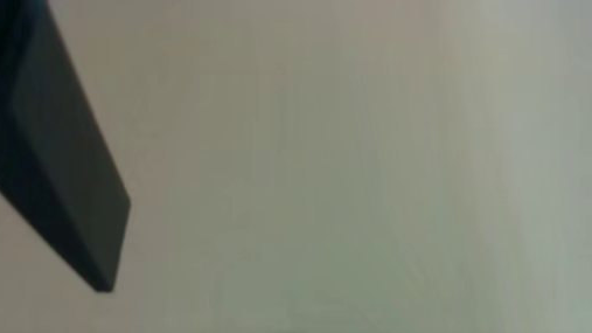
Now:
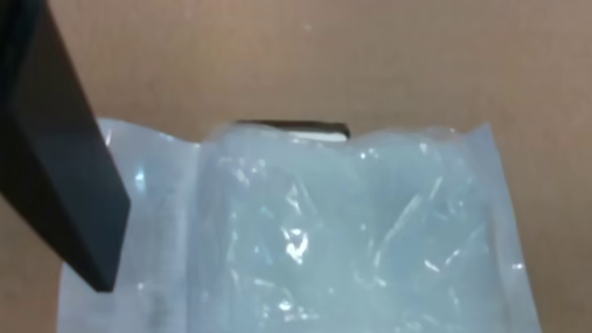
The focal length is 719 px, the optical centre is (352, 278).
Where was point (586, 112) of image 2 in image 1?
out of view
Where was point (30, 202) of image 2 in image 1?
on the gripper
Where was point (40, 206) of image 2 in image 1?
on the gripper
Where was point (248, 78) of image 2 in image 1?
out of view
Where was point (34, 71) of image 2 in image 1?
on the gripper
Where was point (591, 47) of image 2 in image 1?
out of view
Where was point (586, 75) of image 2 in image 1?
out of view
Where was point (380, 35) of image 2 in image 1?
out of view
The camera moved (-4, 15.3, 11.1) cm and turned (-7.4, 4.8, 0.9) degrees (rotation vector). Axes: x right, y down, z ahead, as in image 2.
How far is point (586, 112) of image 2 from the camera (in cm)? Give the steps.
In image 1: out of view, so can't triangulate
Estimated depth: about 17.7 cm
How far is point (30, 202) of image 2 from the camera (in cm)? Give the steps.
In image 1: it moves with the camera, so can't triangulate
Estimated depth: about 9.5 cm
